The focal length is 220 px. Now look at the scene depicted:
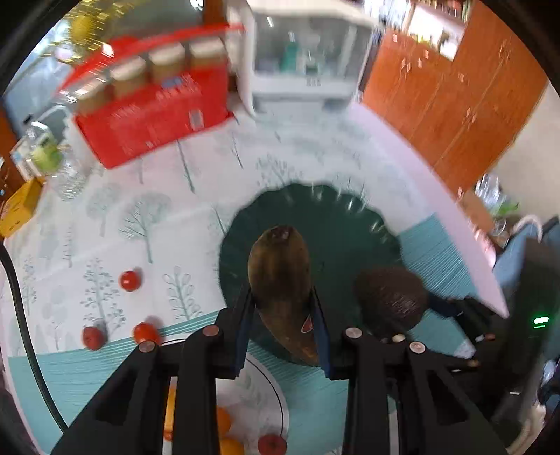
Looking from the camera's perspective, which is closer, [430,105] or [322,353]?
[322,353]

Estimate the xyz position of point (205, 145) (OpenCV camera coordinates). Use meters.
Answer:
(-0.137, -0.173, 0.361)

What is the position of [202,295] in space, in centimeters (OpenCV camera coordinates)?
(-9.1, 6.9, 24.0)

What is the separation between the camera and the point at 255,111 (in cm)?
38.6

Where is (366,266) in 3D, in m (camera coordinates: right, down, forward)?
(0.116, 0.038, 0.267)

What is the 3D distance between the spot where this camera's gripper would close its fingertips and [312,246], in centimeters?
15.3

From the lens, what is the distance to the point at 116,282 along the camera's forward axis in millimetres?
228

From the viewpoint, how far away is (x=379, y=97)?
157.7 cm

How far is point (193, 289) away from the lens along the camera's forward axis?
0.792ft

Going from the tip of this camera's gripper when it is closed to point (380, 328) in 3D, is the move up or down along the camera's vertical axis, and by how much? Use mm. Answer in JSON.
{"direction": "down", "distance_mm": 36}

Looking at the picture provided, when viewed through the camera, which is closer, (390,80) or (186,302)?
(186,302)

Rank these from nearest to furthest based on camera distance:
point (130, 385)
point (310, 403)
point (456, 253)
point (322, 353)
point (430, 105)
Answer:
1. point (130, 385)
2. point (322, 353)
3. point (310, 403)
4. point (456, 253)
5. point (430, 105)

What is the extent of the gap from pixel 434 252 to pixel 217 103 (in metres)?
0.478

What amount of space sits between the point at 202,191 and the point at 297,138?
0.215 m

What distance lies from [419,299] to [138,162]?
1.530ft

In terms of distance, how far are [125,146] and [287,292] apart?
0.389 metres

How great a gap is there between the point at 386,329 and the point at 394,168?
368mm

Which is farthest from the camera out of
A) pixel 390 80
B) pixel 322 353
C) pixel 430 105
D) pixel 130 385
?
pixel 390 80

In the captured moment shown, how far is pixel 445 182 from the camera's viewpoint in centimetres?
134.0

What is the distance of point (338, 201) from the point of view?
301mm

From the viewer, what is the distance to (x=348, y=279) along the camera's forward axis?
0.849 feet

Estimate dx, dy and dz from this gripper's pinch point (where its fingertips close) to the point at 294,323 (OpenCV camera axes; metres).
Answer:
(0.009, 0.013, -0.017)

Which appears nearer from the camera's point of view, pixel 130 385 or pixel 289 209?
pixel 130 385

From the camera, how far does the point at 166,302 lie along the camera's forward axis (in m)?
0.229

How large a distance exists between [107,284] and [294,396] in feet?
0.922

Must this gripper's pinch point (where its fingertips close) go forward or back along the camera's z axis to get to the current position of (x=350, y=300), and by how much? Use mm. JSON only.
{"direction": "forward", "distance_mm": 115}

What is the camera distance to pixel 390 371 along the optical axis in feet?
0.203
